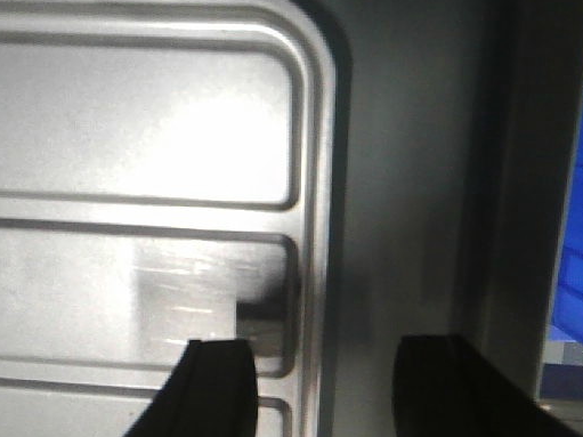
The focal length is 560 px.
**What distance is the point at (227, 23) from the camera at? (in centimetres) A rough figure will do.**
About 13 centimetres.

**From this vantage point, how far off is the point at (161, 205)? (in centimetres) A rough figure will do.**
14 centimetres.

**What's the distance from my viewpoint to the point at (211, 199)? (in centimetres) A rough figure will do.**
The camera is 14 centimetres from the point at (211, 199).

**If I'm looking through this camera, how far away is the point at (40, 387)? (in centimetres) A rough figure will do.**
It's roughly 16 centimetres from the lens.

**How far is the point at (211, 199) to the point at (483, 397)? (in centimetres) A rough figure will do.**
8 centimetres

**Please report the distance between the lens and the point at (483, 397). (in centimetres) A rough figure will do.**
The camera is 9 centimetres from the point at (483, 397).

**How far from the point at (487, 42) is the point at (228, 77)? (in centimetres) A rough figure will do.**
Straight line: 6 centimetres.

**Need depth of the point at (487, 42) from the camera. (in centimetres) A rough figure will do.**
13 centimetres or so.

